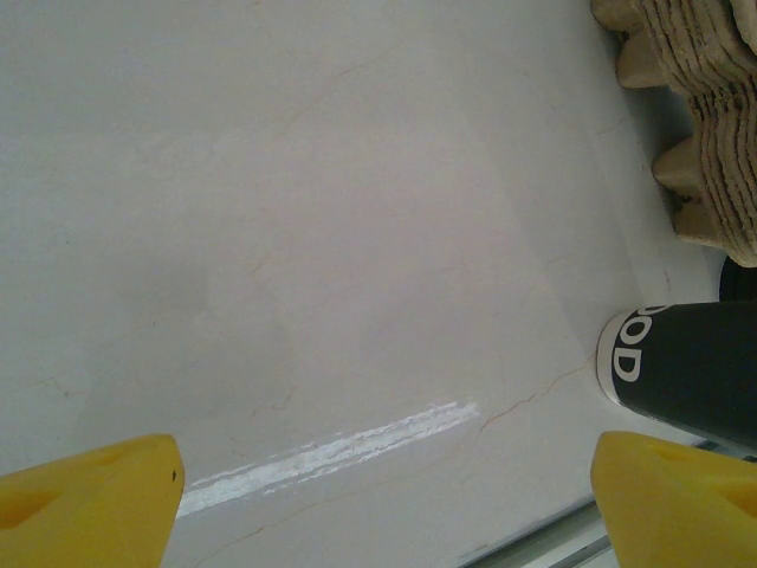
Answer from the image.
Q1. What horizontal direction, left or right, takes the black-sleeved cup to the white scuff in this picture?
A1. Left

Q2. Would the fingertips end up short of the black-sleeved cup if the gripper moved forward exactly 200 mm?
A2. No

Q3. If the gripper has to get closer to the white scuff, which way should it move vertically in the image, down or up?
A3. Down

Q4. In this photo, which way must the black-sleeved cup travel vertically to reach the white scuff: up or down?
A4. Down

